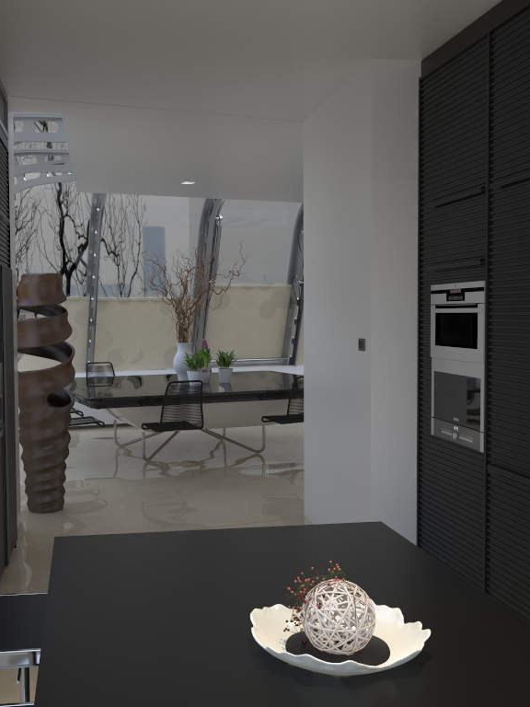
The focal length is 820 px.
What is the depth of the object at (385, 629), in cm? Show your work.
Edge pixels: (252, 635), (429, 637)
Actual span ≈ 34.5 cm
Apparent span = √((429 − 252)² + (637 − 635)²) = 177 px
Depth = focal length × actual span ÷ apparent span = 820 × 34.5 ÷ 177 = 159.8 cm
